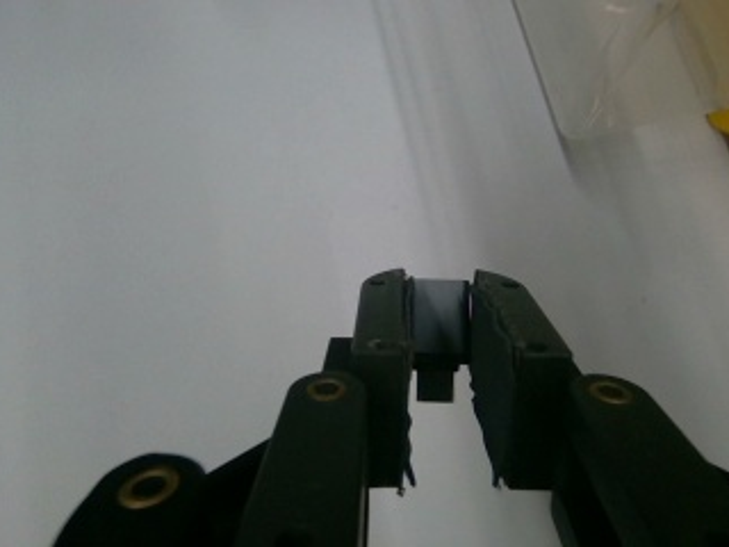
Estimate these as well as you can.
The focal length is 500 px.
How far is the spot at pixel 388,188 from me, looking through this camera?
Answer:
20.5 cm.
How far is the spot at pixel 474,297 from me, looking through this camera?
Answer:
8.9 cm.
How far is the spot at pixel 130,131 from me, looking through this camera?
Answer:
21.5 cm.
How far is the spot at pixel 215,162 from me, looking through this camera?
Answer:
21.0 cm.
